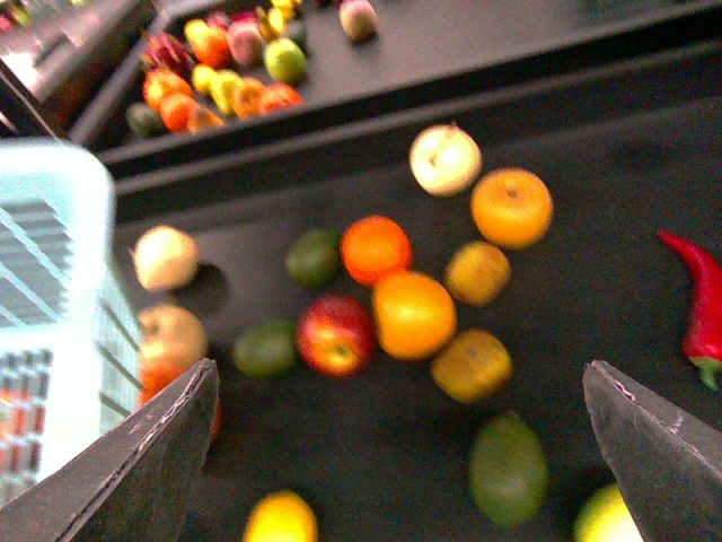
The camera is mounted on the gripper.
Relative to the lime at 264,352, how far left/right, up/down and forward/back is the red apple at 336,332, using the camera's directions? -> right by 76mm / up by 25mm / back by 33mm
As seen in this image, should the gripper go up or down to move toward the slimmer yellow oval fruit at 282,518? -> down
The slimmer yellow oval fruit at 282,518: move left or right to align with the gripper? -> right
